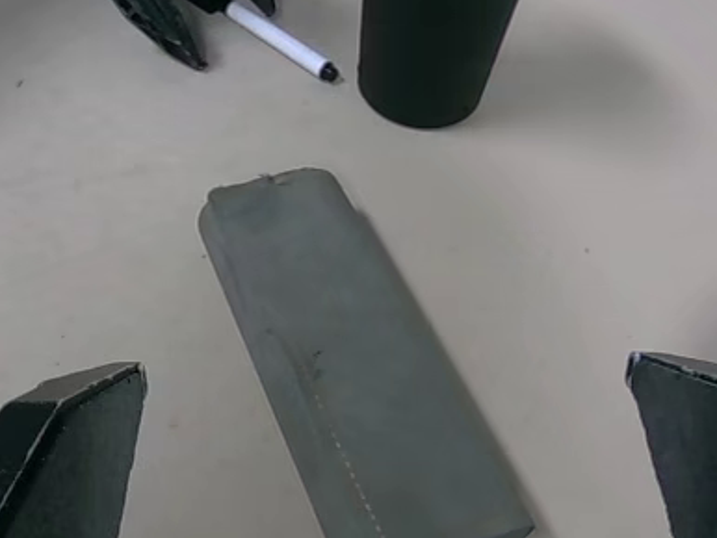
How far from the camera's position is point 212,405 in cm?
24.8

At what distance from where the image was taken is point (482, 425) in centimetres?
25.3

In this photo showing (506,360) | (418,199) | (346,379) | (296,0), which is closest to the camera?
(346,379)

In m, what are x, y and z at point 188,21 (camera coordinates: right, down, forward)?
(-0.086, -0.125, 0.370)

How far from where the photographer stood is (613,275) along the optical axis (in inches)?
11.73

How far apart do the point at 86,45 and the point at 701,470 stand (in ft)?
1.125

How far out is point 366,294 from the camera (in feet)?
0.824

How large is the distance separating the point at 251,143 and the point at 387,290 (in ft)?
0.355

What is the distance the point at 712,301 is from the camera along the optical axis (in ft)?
0.973

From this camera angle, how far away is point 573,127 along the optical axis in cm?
34.7

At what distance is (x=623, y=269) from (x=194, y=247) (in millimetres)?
170

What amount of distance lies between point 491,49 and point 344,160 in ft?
0.249

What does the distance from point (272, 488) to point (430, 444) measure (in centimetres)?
5.4

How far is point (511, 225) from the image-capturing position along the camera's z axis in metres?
0.308

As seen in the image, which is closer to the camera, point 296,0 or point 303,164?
point 303,164

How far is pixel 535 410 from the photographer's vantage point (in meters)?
0.258

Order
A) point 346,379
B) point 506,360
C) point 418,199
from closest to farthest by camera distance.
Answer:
point 346,379 → point 506,360 → point 418,199

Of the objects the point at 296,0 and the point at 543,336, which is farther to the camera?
the point at 296,0

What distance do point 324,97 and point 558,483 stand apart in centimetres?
19.9

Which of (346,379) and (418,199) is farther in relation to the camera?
(418,199)

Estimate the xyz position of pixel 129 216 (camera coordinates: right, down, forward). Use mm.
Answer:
(-93, -21, 293)

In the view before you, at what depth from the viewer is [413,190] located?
31.5 cm

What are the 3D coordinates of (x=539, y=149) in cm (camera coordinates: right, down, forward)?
(8.0, -5.3, 33.7)
